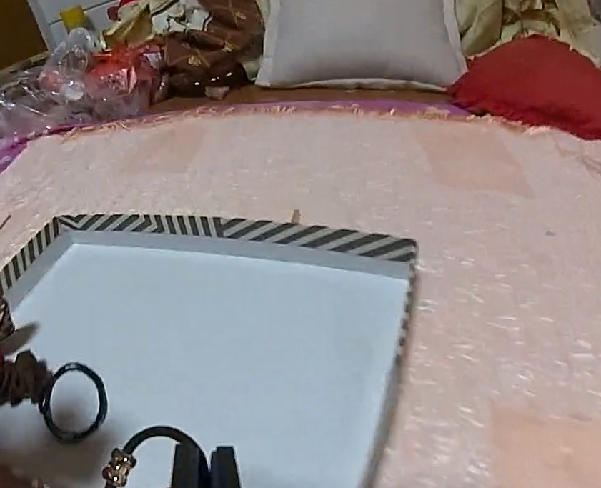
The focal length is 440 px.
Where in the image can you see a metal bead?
(122, 471)

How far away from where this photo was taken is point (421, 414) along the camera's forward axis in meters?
0.22

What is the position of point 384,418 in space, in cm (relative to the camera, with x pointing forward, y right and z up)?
(21.9, 4.8, -9.0)

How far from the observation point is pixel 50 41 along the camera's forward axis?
108.3cm

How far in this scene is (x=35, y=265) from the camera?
35.2 cm

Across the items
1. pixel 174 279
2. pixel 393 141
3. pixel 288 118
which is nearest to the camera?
pixel 174 279

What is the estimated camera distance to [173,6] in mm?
879

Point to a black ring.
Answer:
(73,404)

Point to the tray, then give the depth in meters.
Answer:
[236,233], 0.331 meters

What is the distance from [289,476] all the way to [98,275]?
24.5 centimetres

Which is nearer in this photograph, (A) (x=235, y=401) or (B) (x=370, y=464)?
(B) (x=370, y=464)

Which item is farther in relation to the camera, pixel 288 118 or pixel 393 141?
pixel 288 118

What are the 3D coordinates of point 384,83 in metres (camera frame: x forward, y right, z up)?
(0.781, 0.167, 0.304)

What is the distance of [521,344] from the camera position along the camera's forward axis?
25.8 cm

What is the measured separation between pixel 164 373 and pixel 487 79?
64.3cm

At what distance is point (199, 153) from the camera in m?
0.53

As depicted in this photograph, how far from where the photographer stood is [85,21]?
101.9 cm

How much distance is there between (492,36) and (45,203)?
915 millimetres

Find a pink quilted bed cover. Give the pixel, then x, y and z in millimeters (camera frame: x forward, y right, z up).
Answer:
(536, 357), at (249, 157, -61)

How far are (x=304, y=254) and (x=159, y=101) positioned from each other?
699mm

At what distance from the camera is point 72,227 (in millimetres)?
382
